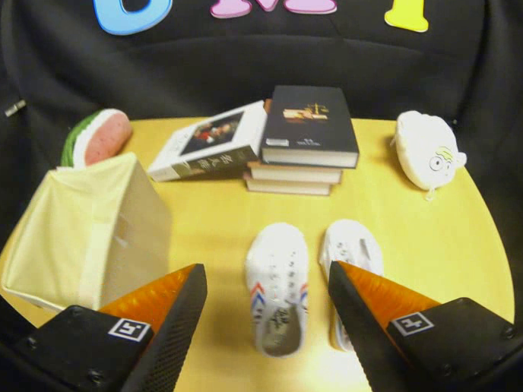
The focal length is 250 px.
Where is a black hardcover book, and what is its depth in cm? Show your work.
Location: (309, 123)
Endpoints: (266, 121), (354, 133)
Size in the image = √((354 − 266)² + (133 − 121)²) = 89 px
Real size ≈ 16.9 cm
Distance = focal length × real size ÷ size in the image = 250 × 16.9 ÷ 89 = 47.5 cm
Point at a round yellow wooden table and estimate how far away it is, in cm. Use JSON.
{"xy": [445, 263], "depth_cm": 32.0}
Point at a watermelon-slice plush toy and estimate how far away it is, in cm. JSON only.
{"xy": [97, 138], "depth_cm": 53.3}
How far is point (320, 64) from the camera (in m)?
0.729
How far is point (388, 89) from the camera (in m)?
0.788
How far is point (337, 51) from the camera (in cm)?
69.3
